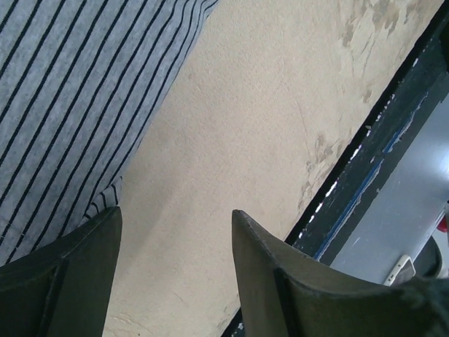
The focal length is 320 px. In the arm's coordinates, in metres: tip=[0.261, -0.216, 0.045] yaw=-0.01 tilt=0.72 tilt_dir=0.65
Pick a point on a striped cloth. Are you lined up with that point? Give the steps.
Striped cloth: pixel (27, 72)
Going straight down, the gripper lands at: (140, 184)
Gap right in the image ≈ -0.048 m
Gap up in the image ≈ 0.066 m
Image right, in the arm's axes = (cos(yaw), sin(yaw)) = (cos(-0.01), sin(-0.01)) = (1.000, -0.010)
Image up, in the arm's axes = (-sin(yaw), cos(yaw)) = (0.010, 1.000)
Move = gap right × image right + gap up × image up = -0.048 × (1.000, -0.010) + 0.066 × (0.010, 1.000) = (-0.047, 0.066) m
New position = tip + move = (0.261, -0.216) + (-0.047, 0.066) = (0.214, -0.150) m
Distance to move = √((-0.047)² + 0.066²) = 0.081 m
Lined up (within 0.02 m)? 0.081 ≥ 0.02, so no
